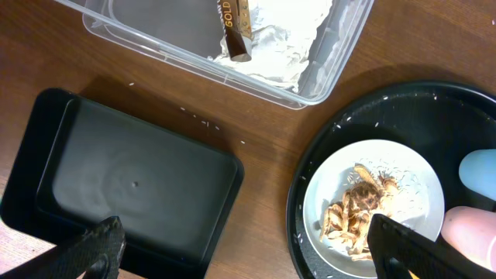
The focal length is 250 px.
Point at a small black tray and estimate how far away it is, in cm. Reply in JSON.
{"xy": [104, 166], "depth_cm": 34.8}
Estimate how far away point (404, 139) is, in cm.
34.7
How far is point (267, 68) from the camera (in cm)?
32.6
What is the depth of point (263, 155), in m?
0.351
